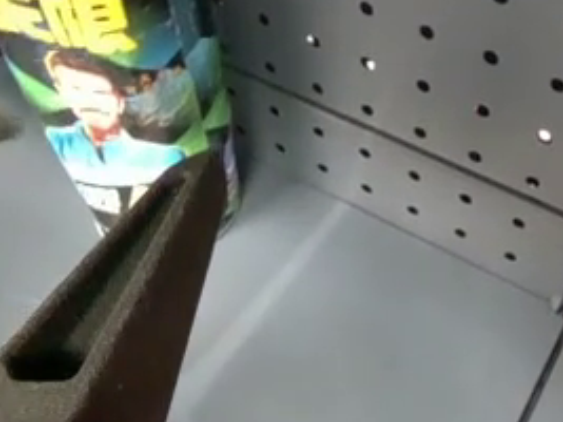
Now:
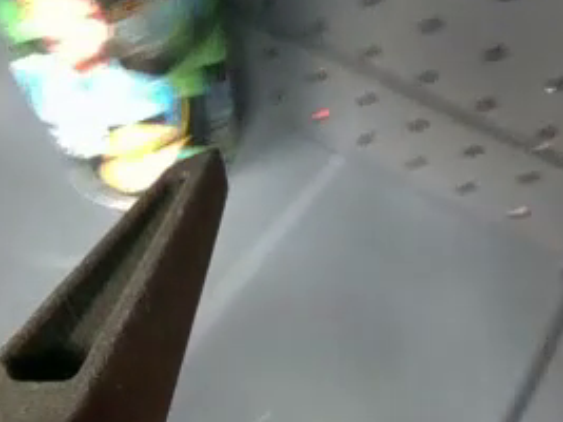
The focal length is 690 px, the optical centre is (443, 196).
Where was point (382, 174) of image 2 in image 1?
[381, 220]
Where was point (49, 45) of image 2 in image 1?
[72, 117]
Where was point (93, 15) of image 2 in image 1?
[109, 92]
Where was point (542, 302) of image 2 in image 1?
[535, 339]
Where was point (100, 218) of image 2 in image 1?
hidden
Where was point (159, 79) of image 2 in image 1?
[168, 146]
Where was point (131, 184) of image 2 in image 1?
hidden
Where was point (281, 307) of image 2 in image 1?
[288, 351]
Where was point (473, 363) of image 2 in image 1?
[470, 400]
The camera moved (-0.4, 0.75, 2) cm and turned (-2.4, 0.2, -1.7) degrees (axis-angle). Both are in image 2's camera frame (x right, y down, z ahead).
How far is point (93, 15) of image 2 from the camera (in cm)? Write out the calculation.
Match in image 1: (109, 92)
Lens distortion: small
Corrected for the turn = (109, 92) rotated by (2.4, -0.2, 1.7) degrees = (107, 52)
Shift in y = 52 - 15 = 37 px
Pixels from centre = 52 - 196 = -144 px
Depth = (focal length × move down - pixels from centre × move ahead) / shift = (690 × 0.75 - (-144) × 2) / 37 = (517.5 - (-288)) / 37 = 805.5 / 37 = 21.8 cm
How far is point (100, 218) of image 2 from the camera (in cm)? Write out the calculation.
Match in image 1: hidden, so can't triangulate
Depth by eye ≈ 31.6 cm
